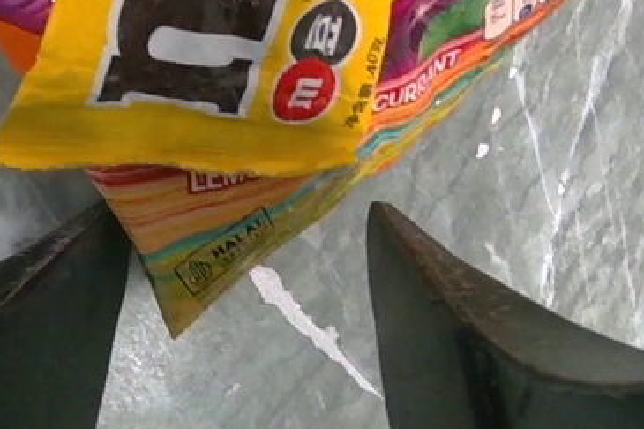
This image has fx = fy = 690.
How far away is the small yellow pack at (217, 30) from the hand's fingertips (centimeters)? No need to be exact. 6
